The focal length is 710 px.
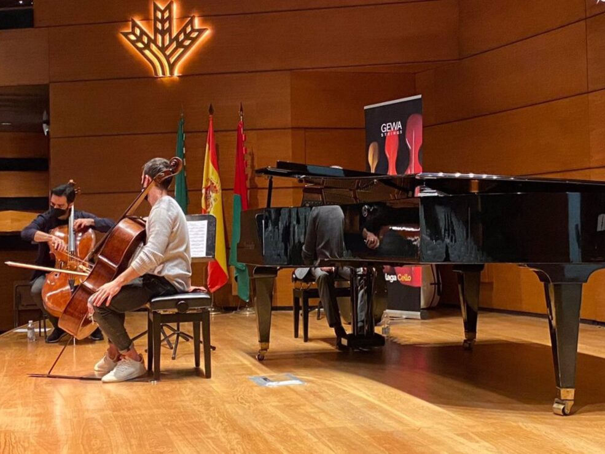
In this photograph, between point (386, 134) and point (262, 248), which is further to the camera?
point (386, 134)

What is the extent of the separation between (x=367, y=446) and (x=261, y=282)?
6.07 ft

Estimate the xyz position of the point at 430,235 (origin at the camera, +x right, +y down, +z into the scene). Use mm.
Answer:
(539, 36, 2976)

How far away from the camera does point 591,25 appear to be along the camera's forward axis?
5835mm

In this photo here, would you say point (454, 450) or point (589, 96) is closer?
point (454, 450)

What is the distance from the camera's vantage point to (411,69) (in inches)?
294

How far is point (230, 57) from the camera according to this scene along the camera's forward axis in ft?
24.8

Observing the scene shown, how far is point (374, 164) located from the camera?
6.76 meters

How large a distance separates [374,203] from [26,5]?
5.98 m

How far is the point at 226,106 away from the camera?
7542mm

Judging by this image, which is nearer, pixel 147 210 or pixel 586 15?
pixel 586 15

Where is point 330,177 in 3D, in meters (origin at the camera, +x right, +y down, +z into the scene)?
(0.15, -0.27, 3.94)

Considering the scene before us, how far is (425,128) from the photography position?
753 centimetres

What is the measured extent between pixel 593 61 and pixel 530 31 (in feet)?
2.58

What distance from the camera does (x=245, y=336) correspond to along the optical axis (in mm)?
5470

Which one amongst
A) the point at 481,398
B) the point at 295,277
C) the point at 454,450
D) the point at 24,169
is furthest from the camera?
the point at 24,169

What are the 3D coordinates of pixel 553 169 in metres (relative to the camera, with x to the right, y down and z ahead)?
(2.19, -0.50, 6.17)

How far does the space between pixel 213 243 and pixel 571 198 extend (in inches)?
96.0

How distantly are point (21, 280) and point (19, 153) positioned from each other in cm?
190

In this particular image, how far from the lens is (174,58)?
24.8 feet

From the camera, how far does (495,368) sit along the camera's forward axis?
12.9 ft

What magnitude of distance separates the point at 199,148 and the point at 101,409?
15.4ft

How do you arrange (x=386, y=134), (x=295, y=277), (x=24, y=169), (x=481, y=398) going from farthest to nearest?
(x=24, y=169), (x=386, y=134), (x=295, y=277), (x=481, y=398)
